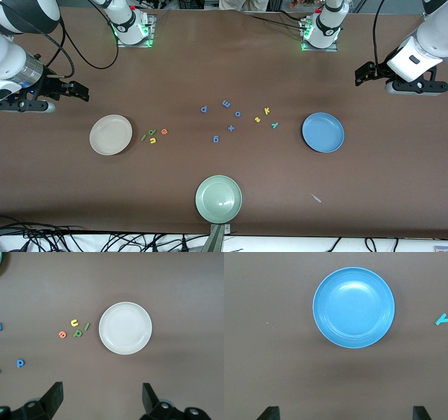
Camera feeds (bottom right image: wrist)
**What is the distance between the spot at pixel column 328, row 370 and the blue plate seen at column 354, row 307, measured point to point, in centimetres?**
18.4

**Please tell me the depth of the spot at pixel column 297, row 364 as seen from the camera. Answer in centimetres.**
61.7

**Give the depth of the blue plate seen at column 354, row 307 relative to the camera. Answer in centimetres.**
55.9

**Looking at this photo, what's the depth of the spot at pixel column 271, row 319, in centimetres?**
59.8

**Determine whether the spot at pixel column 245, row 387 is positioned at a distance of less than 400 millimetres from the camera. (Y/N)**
N

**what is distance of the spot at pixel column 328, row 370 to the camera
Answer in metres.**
0.611

